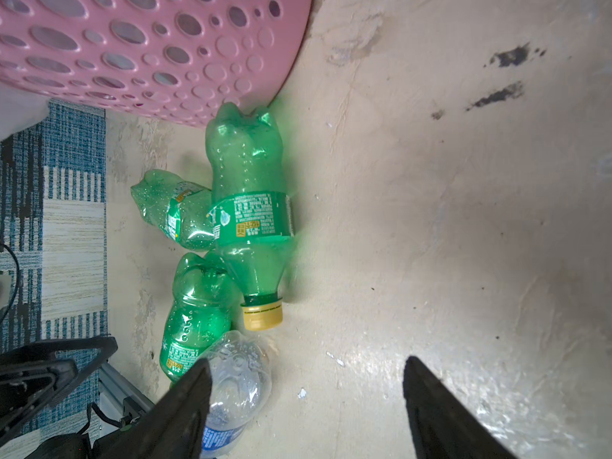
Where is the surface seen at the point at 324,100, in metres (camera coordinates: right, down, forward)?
(0.014, -0.096, 0.204)

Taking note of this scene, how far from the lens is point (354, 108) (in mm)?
188

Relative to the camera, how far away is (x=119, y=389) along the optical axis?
0.536 meters

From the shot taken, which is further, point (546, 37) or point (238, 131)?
point (238, 131)

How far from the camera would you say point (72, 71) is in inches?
5.85

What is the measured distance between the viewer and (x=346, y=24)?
192mm

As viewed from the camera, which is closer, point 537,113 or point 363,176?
point 537,113

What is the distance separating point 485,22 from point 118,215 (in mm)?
647

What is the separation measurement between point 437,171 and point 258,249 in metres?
0.125

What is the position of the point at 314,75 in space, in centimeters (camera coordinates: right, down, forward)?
(0.7, -11.9, 21.1)

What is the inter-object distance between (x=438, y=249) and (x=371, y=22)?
0.500 feet

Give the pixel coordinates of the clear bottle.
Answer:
(237,377)

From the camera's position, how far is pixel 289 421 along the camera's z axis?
0.749ft

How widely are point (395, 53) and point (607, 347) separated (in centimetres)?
17.9

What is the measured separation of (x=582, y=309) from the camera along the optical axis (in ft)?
0.374

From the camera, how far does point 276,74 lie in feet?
0.703

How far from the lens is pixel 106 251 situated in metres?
0.654

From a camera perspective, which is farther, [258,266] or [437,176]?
[258,266]
